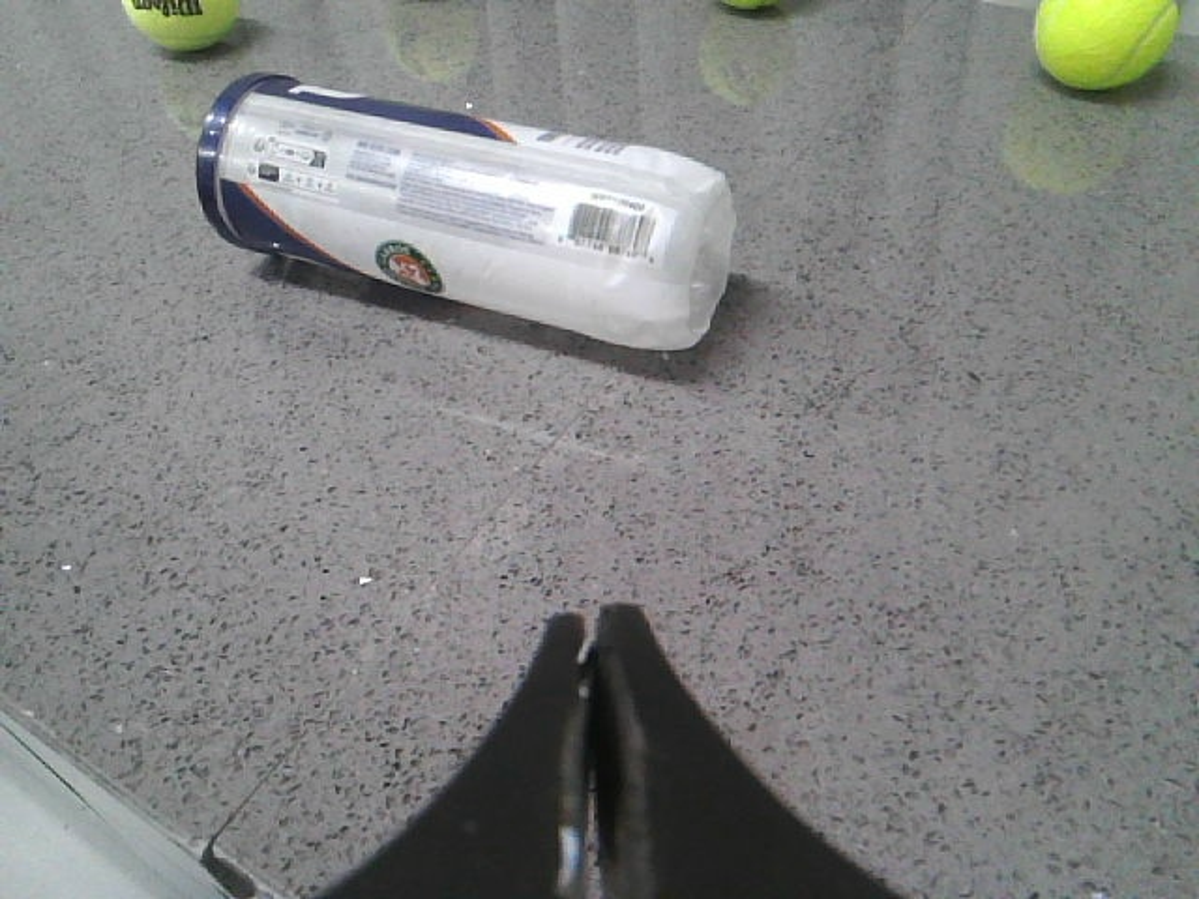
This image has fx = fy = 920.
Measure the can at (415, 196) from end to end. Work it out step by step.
Actual size ≈ 22.1 cm
Edge pixels: (197, 148), (727, 266)
Size in the image = sqrt((727 - 197)^2 + (266 - 148)^2) = 543 px
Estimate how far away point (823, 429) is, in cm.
33.7
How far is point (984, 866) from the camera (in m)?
0.23
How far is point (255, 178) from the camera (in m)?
0.38
